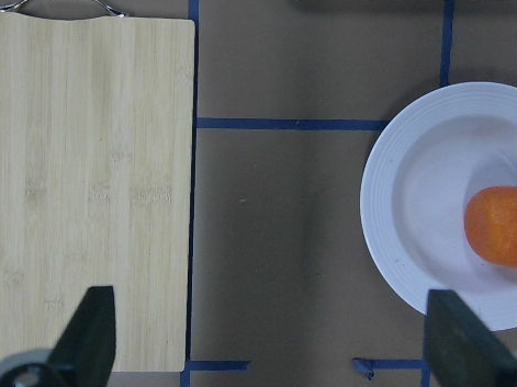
offset from gripper axis to the round white plate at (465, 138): Right by 21 cm; up by 1 cm.
the orange lateral offset from jaws: Right by 24 cm.
the orange distance from viewpoint: 44 cm.
end effector approach distance the round white plate: 32 cm.
